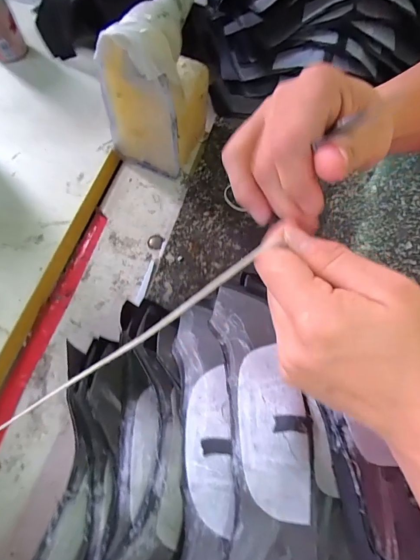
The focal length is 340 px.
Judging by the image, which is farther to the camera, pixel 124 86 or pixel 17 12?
pixel 17 12

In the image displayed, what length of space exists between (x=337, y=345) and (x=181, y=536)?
0.285 m

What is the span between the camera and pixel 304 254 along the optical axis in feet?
0.511

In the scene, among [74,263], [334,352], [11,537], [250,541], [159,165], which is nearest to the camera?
[334,352]

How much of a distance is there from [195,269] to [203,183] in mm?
141

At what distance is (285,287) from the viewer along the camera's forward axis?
0.145 meters

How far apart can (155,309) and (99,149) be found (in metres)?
0.286

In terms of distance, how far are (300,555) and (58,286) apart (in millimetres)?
405

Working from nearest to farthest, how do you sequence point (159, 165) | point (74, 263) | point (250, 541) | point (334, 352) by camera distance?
point (334, 352)
point (250, 541)
point (74, 263)
point (159, 165)

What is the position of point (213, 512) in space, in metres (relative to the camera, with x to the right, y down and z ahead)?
(0.003, 0.207, 0.301)

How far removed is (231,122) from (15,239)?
0.372 m

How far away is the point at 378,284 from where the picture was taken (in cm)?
13.8

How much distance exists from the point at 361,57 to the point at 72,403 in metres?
0.565

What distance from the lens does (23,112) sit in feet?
1.805

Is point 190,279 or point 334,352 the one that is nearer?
point 334,352

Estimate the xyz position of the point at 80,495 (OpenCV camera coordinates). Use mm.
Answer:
(-118, 197, 307)

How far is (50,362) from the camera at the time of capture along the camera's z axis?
43.1 cm

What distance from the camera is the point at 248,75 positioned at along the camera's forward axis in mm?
527

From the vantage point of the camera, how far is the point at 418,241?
0.488m

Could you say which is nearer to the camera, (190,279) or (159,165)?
(190,279)

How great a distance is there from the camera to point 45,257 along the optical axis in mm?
460

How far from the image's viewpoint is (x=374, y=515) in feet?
0.902

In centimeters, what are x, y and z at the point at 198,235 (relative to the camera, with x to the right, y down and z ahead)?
(-1.7, -6.4, 48.0)
